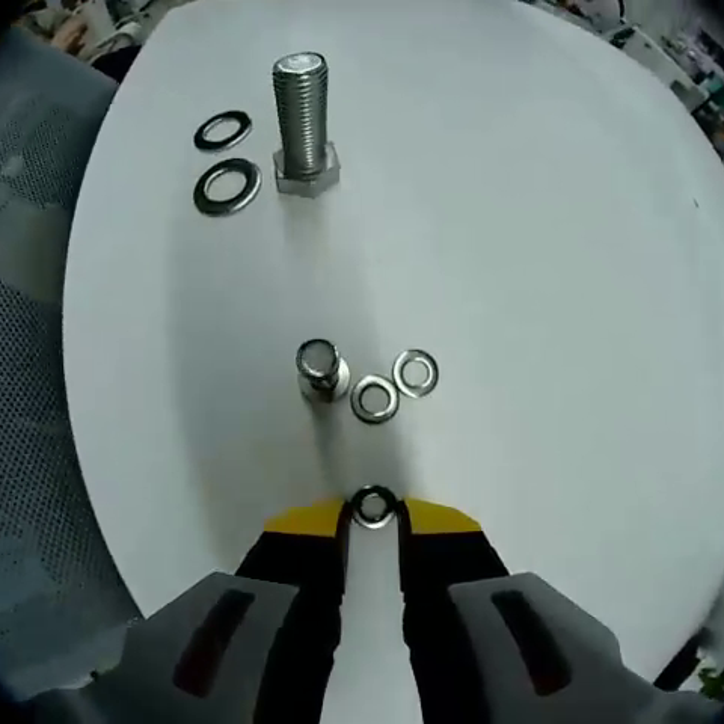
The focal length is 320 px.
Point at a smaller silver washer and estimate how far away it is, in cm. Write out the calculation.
Pixel: (371, 415)
Edges: (357, 382), (391, 416)
Size in pixels = √((391 − 357)² + (416 − 382)²) = 48 px
True size ≈ 1.9 cm
Depth = focal length × true size ÷ size in pixels = 320 × 1.9 ÷ 48 = 12.7 cm
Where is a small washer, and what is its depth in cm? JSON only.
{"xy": [210, 207], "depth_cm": 12.9}
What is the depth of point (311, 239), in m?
0.13
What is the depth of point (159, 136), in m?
0.14
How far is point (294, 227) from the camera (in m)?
0.13
